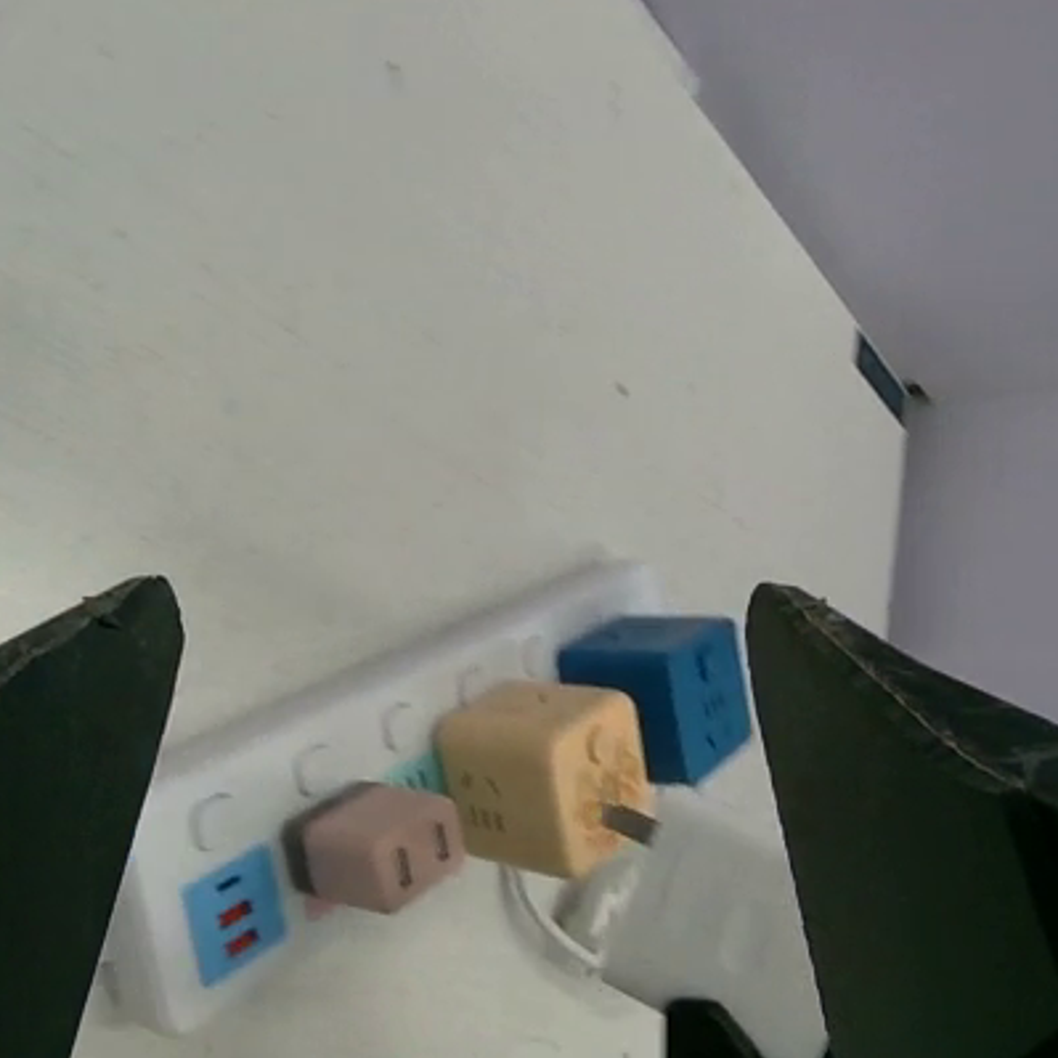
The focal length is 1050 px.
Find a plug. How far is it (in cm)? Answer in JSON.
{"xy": [536, 757], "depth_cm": 36.9}
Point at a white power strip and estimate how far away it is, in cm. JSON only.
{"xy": [208, 916], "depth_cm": 32.3}
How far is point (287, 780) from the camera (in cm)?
35.1
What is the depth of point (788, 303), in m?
0.735
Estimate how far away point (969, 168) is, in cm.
67.9
